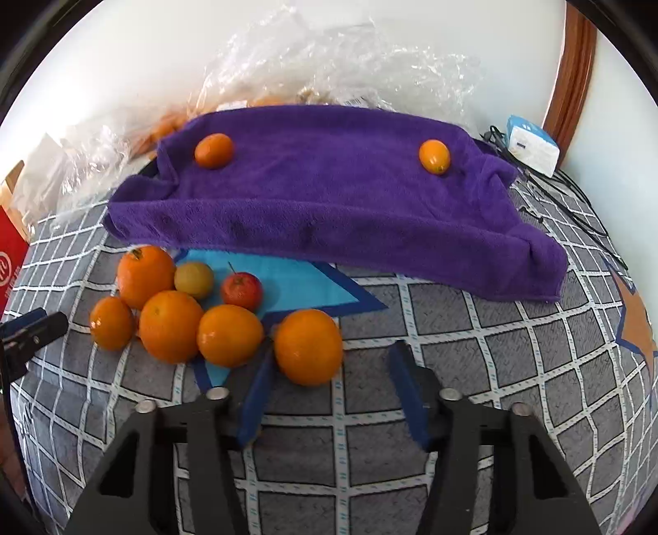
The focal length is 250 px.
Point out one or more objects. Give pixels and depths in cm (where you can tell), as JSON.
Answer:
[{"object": "small orange", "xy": [214, 150], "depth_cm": 20.3}, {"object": "yellow-green fruit", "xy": [194, 280], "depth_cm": 12.9}, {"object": "purple towel", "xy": [329, 198]}, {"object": "white-blue box", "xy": [533, 144]}, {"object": "kumquat", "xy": [435, 155], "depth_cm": 20.5}, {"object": "small red fruit", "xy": [242, 291], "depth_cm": 12.6}]

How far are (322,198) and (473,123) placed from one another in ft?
1.063

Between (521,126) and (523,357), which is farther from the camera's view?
(521,126)

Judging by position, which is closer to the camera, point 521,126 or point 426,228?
point 426,228

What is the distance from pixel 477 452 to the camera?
0.046 meters

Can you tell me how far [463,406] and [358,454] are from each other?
58mm

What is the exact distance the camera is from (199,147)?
0.665 ft

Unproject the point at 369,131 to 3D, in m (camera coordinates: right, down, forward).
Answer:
(0.042, -0.171, 0.257)

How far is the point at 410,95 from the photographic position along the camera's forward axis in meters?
0.297

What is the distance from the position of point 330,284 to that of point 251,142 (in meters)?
0.214

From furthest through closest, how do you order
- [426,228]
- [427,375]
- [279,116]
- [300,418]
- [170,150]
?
[279,116]
[170,150]
[426,228]
[300,418]
[427,375]

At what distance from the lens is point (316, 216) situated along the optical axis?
5.25 inches

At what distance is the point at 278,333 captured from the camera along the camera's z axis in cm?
10.8

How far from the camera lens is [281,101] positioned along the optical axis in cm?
29.3

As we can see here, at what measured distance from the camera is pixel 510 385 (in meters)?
0.110

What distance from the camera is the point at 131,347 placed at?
0.373 feet

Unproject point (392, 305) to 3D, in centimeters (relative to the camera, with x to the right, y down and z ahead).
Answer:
(3.4, 1.5, 14.1)

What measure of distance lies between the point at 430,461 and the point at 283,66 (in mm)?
466
